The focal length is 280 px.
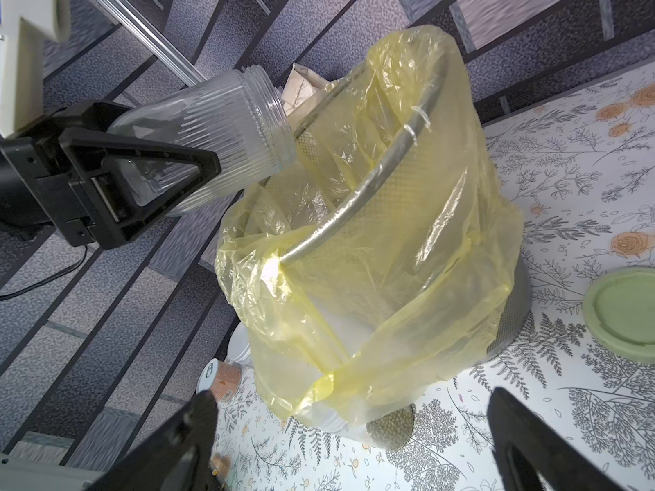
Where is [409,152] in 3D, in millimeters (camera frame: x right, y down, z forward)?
(45, -46, 145)

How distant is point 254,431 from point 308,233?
0.495 meters

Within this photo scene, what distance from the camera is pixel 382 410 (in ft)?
0.602

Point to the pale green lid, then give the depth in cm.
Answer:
[649, 321], 21.6 cm

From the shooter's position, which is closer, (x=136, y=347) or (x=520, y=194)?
(x=520, y=194)

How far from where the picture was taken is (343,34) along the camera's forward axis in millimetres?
555

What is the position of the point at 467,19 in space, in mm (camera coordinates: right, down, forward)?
(237, -356, 448)

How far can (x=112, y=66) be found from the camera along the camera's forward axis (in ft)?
2.291

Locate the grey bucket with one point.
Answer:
(509, 322)

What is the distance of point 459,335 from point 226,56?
81.0 cm

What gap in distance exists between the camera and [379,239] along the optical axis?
0.164 metres

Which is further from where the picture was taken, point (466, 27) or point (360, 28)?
point (360, 28)

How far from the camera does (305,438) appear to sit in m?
0.430

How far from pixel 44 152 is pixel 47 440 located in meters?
0.706

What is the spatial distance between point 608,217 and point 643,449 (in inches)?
8.42

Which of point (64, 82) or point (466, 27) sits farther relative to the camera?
point (64, 82)

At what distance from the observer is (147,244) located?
717 mm

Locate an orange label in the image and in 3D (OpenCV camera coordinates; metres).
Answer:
[222,375], at (-0.229, 0.269, 0.624)

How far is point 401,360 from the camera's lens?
0.589 ft

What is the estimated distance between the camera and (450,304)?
17.9 centimetres
